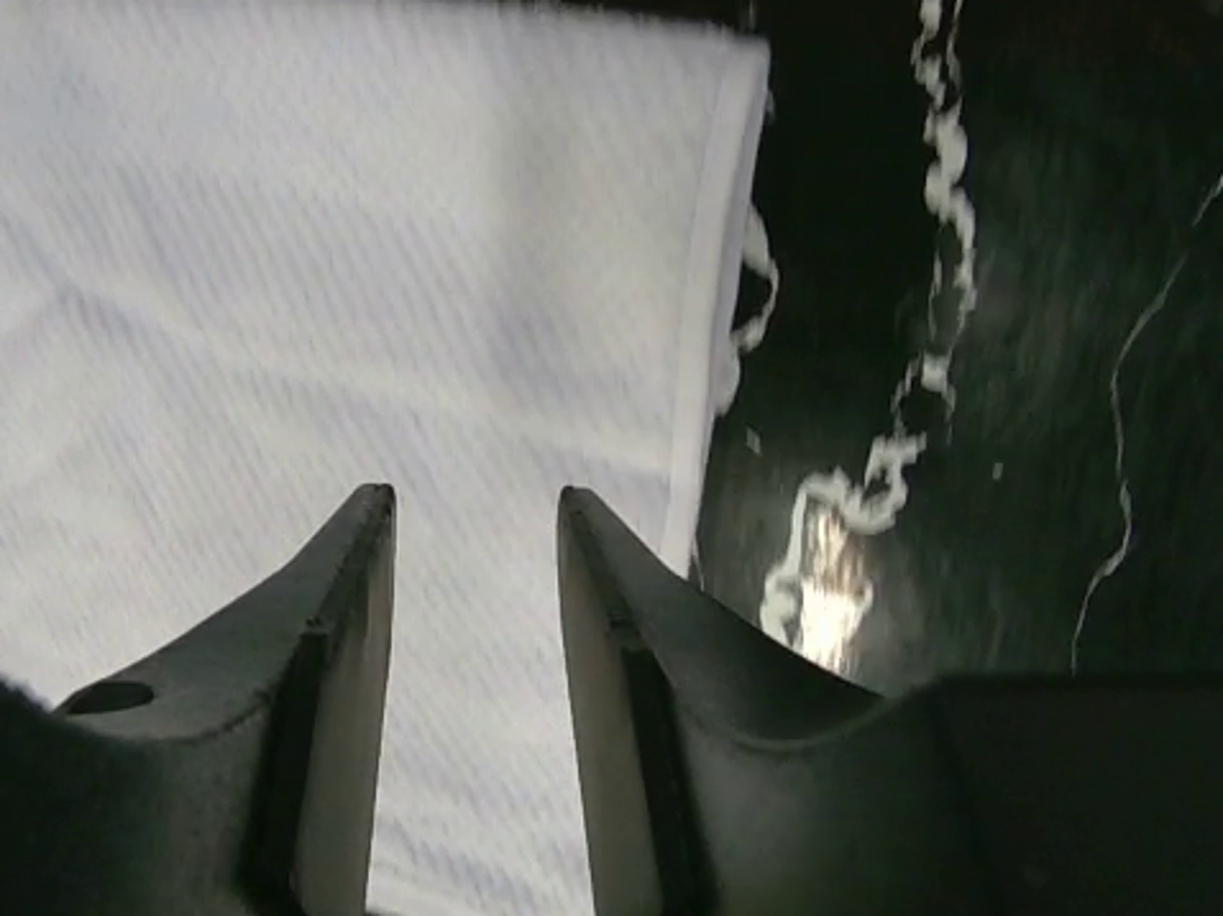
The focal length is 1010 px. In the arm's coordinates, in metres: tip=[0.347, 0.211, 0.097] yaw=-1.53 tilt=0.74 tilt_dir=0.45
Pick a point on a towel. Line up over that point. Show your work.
Towel: pixel (205, 254)
Going straight down, the gripper lands at: (606, 393)
Offset right in the picture ≈ -0.103 m
Offset up in the picture ≈ 0.029 m
Picture right, in the arm's axes = (cos(yaw), sin(yaw)) = (cos(-1.53), sin(-1.53)) = (0.041, -0.999)
Picture up, in the arm's axes = (-sin(yaw), cos(yaw)) = (0.999, 0.041)
Move = offset right * picture right + offset up * picture up = -0.103 * (0.041, -0.999) + 0.029 * (0.999, 0.041) = (0.025, 0.104) m
New position = tip + move = (0.347, 0.211) + (0.025, 0.104) = (0.372, 0.315) m
Length of the move = sqrt(0.025^2 + 0.104^2) = 0.107 m
Lined up to begin with (within 0.02 m)? 0.107 >= 0.02, so no
